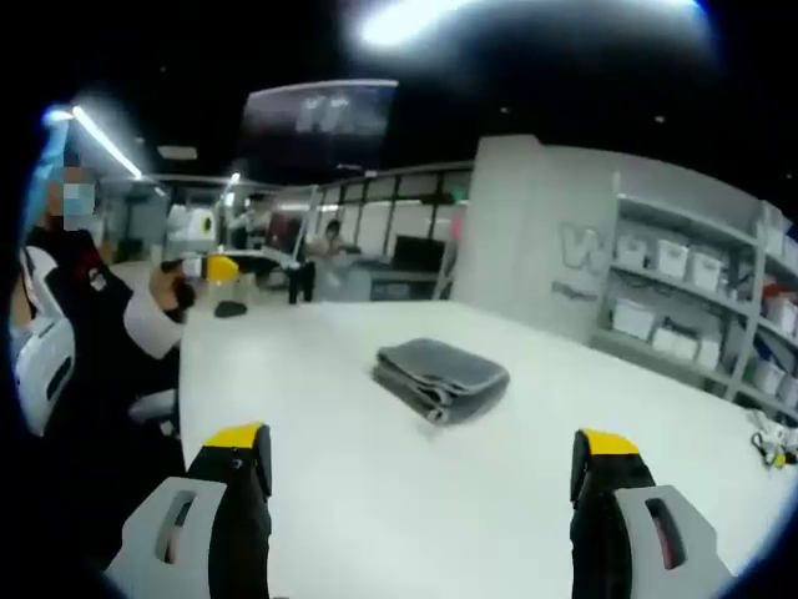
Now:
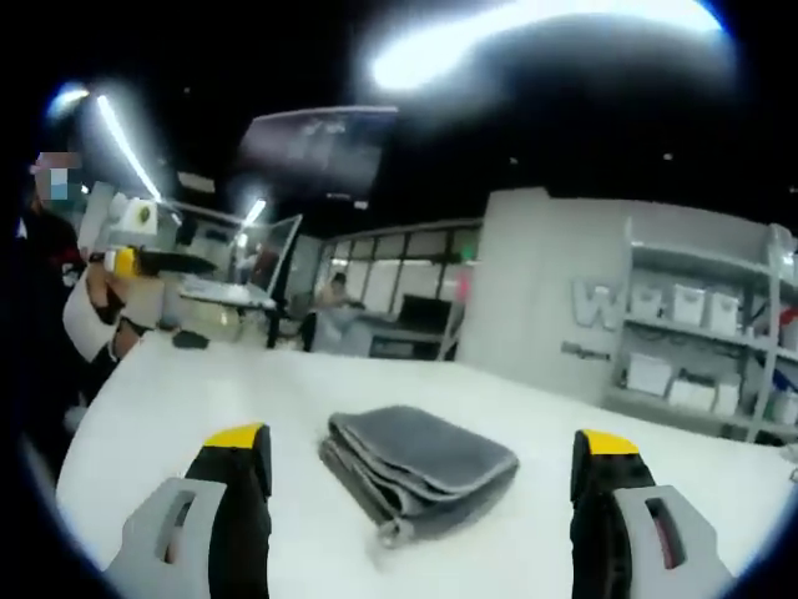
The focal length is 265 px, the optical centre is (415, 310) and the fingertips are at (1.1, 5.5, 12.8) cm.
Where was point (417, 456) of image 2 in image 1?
[444, 369]
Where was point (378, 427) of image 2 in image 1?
[413, 353]
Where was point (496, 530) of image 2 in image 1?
[501, 419]
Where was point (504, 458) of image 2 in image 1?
[499, 371]
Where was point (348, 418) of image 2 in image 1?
[390, 349]
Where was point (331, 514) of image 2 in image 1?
[393, 413]
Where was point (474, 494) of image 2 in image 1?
[483, 392]
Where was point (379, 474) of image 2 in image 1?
[422, 382]
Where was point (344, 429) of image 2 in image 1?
[391, 357]
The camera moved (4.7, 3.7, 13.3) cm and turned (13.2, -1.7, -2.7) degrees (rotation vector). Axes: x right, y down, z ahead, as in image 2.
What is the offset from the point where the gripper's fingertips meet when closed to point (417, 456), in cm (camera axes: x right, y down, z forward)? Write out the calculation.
Same point in image 1: (444, 369)
Lens distortion: large, but it mostly cancels out here
Corrected for the turn = (444, 369) rotated by (-13.2, 1.7, 2.7) degrees = (450, 440)
Disparity in x = 450 − 417 = 33 px
Pixels from centre = 450 − 415 = 35 px
Depth = (focal length × move right − pixels from centre × move ahead) ÷ disparity = (265 × 4.7 − 35 × 13.3) ÷ 33 = (1245.5 − 465.5) ÷ 33 = 780 ÷ 33 = 23.6 cm
Right of the camera ≈ 0.2 cm
Down from the camera ≈ 14.5 cm
Offset = (right, down, depth) − fingertips = (0.2, 14.5, 23.6) − (1.1, 5.5, 12.8) = (-0.9, 9.0, 10.8) cm
Would closing now pinch that exact spot? no
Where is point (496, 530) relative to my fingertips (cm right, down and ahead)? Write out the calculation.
Same point in image 1: (501, 419)
Lens distortion: too large to triangulate
Estimated depth ≈ 18.5 cm
Right of the camera ≈ 8.0 cm
Down from the camera ≈ 21.8 cm
Offset = (right, down, depth) − fingertips = (8.0, 21.8, 18.5) − (1.1, 5.5, 12.8) = (6.9, 16.3, 5.7) cm
Would closing now pinch that exact spot? no
